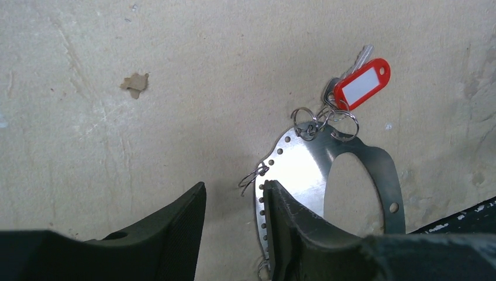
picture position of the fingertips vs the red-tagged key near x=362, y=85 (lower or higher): lower
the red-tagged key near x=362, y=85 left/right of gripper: right
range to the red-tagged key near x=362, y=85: 17.9 centimetres
